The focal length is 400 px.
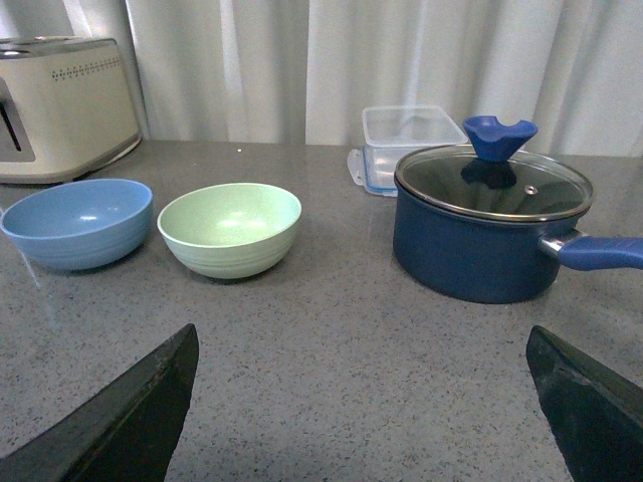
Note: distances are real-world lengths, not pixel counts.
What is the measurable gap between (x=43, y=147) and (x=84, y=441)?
596 millimetres

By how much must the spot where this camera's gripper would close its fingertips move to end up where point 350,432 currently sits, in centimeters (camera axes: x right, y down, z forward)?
(0.9, 8.9, 13.8)

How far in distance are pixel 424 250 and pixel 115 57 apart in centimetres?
60.5

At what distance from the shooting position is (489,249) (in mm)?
307

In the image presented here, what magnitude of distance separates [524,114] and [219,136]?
542mm

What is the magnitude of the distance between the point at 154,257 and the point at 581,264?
0.374 metres

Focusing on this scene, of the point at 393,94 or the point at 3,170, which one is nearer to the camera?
the point at 3,170

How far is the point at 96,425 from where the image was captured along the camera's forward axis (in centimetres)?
6.6

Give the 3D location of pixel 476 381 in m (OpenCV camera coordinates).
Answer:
(0.105, 0.092, 0.269)

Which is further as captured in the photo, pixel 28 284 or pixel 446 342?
pixel 28 284

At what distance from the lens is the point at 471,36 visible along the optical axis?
0.624 meters

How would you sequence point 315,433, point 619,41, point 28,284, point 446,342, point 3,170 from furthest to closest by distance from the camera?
point 619,41 → point 3,170 → point 28,284 → point 446,342 → point 315,433

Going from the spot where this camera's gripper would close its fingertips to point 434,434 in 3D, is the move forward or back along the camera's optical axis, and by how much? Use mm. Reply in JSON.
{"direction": "forward", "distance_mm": 136}

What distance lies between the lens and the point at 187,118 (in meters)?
0.742

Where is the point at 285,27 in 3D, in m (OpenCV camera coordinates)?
(-0.059, -0.357, 0.650)

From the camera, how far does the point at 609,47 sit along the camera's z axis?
0.601m

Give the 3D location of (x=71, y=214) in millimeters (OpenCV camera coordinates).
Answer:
(-269, -34, 427)

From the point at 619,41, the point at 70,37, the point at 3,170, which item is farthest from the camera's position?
the point at 70,37

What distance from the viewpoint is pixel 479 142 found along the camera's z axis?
0.332 meters

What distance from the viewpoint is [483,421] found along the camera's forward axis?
243mm

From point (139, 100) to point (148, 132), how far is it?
2.35 inches

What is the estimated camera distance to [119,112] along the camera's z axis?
2.170 ft

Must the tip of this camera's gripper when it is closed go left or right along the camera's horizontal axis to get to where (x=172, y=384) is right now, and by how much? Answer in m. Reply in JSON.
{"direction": "left", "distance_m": 0.040}

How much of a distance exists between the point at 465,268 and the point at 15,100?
22.13 inches

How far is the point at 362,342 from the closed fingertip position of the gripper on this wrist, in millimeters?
209

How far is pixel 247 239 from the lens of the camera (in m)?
0.422
